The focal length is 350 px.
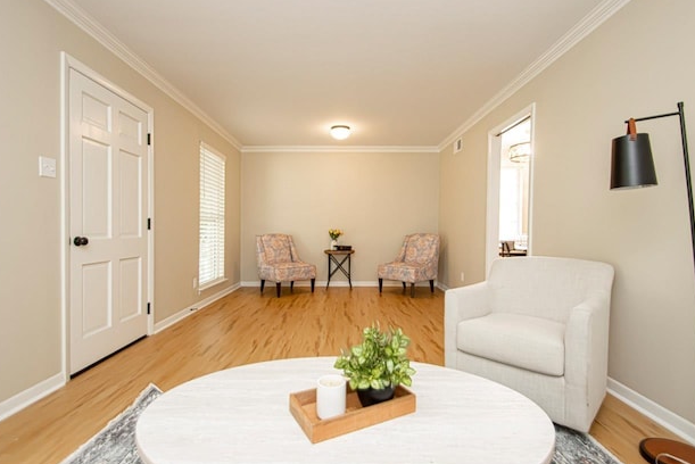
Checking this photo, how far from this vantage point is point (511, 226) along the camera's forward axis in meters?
7.02

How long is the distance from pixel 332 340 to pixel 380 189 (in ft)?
11.4

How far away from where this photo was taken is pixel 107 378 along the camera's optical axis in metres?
2.32

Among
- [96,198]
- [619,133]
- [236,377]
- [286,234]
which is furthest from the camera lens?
[286,234]

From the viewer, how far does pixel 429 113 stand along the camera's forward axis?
14.0ft

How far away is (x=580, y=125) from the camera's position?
245cm

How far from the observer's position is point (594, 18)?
2288 mm

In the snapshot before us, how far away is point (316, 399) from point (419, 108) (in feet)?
12.1

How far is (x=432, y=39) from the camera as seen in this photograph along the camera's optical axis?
8.58 feet

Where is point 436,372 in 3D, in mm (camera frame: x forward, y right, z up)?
(1474, 373, -591)

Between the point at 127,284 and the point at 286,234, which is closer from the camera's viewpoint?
the point at 127,284

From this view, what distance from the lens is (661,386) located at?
6.05ft

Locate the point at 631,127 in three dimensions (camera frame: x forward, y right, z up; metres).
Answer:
(1.60, 1.30, 0.47)

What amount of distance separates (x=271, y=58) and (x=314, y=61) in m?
0.36

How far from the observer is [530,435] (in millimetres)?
1032

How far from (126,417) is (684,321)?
2861 mm

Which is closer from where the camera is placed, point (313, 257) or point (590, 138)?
point (590, 138)

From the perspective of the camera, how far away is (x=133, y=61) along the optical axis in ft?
9.57

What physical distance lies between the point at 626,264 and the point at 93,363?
3.57 m

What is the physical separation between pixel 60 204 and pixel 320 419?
2.20 metres

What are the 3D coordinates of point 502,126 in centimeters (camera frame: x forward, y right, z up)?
(367, 162, 110)

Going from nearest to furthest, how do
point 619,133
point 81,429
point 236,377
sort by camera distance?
point 236,377 → point 81,429 → point 619,133

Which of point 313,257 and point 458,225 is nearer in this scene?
point 458,225
